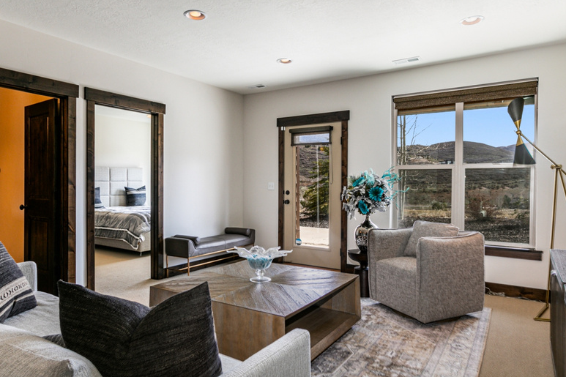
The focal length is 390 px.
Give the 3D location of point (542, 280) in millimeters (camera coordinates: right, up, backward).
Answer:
(2691, -966, -4079)

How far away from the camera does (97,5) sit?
120 inches

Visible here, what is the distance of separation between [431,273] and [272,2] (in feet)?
8.06

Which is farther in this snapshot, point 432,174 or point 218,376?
point 432,174

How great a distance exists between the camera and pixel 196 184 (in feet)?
17.5

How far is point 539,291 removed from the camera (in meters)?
4.07

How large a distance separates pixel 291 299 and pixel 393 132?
3219mm

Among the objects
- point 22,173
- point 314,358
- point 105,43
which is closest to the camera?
point 314,358

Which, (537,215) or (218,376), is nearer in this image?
(218,376)

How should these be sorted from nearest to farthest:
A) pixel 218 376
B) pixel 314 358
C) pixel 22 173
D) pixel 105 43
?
1. pixel 218 376
2. pixel 314 358
3. pixel 105 43
4. pixel 22 173

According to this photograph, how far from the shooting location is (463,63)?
4.50 metres

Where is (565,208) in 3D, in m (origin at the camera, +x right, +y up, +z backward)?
(2.79, -0.21, -3.93)

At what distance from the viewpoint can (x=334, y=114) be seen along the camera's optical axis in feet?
17.4

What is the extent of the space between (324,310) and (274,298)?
0.88 metres

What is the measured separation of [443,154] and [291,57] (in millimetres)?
2124

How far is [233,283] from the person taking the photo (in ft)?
9.03

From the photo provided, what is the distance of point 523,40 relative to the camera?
3905 millimetres

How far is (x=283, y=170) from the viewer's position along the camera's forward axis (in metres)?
5.76

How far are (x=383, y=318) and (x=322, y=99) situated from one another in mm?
3222

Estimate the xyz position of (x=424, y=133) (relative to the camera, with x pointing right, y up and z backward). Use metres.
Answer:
(1.73, 0.66, -4.85)

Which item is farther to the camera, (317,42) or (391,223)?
(391,223)

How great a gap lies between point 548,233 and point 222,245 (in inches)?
146

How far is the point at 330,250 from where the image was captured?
5439 mm
